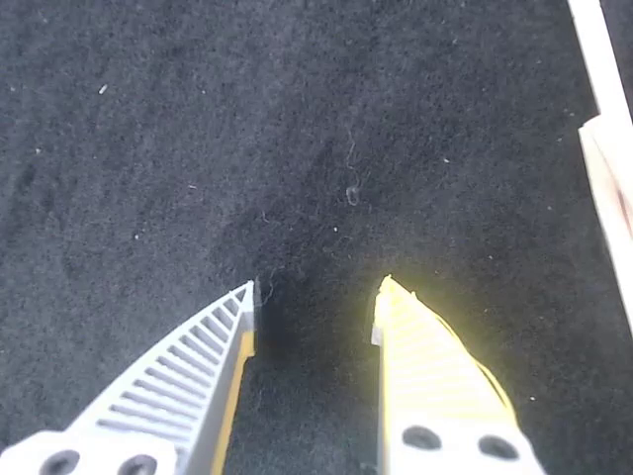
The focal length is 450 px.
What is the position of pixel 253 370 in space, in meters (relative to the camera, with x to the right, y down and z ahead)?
(-0.019, 0.041, 0.140)

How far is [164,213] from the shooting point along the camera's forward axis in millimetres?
143

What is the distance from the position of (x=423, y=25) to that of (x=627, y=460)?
142 mm

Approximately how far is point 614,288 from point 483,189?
1.85 inches

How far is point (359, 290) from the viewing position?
0.137m

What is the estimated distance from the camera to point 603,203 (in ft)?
0.422

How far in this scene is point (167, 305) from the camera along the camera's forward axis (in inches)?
5.60

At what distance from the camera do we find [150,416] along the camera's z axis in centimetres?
8.1

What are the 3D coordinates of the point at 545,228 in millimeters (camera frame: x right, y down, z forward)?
(68, -3, 132)

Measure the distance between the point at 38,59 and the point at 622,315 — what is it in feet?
0.654

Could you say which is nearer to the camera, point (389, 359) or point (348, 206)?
point (389, 359)

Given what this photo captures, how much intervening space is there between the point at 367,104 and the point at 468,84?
0.031m

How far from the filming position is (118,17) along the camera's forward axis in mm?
146

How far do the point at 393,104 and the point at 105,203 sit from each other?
0.317 ft

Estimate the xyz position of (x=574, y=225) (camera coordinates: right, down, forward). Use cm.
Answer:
(7.6, -0.4, 13.1)

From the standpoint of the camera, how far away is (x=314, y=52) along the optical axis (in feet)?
0.458

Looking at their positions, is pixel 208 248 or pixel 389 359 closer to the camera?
pixel 389 359

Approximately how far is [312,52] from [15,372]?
5.54 inches

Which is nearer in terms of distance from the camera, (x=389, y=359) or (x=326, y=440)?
(x=389, y=359)

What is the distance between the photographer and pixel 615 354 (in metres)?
0.129

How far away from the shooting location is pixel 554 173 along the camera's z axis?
13.2 cm
